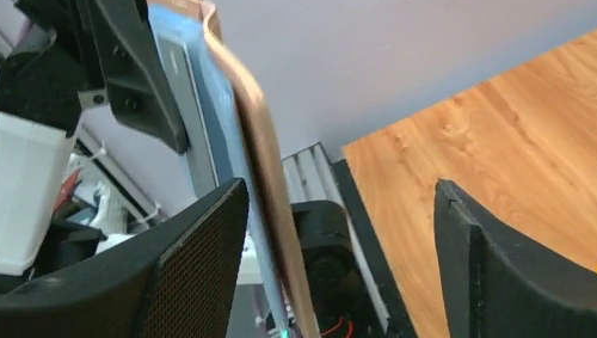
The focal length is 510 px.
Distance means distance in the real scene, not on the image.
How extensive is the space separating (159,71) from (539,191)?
52.4 cm

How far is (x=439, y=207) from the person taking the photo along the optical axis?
0.135 metres

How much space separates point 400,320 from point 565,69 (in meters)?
0.466

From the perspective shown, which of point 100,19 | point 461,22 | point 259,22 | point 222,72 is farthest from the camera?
point 461,22

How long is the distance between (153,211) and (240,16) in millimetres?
353

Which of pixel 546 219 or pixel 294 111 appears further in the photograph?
pixel 294 111

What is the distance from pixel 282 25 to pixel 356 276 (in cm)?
37.2

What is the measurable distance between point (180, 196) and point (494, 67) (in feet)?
1.866

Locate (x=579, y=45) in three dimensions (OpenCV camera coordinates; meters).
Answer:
(0.454, -0.197, 0.766)

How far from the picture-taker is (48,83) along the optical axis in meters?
0.379

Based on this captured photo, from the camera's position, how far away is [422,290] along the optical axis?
0.599m

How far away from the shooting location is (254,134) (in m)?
0.161

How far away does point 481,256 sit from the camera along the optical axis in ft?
0.299

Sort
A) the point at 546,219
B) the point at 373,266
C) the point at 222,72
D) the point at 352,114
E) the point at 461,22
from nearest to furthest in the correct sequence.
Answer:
the point at 222,72, the point at 546,219, the point at 373,266, the point at 461,22, the point at 352,114

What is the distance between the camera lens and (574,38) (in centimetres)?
78.8

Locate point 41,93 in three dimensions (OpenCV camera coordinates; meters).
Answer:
(-0.181, -0.055, 0.385)

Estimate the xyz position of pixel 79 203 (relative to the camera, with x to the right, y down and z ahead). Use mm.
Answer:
(-350, 53, 885)

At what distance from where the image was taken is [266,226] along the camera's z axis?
0.571 feet

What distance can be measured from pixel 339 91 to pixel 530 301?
0.762 metres

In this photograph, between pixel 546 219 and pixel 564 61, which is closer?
pixel 546 219

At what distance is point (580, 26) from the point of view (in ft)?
2.663

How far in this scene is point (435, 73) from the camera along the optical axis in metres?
0.822

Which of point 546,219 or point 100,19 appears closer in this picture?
point 100,19
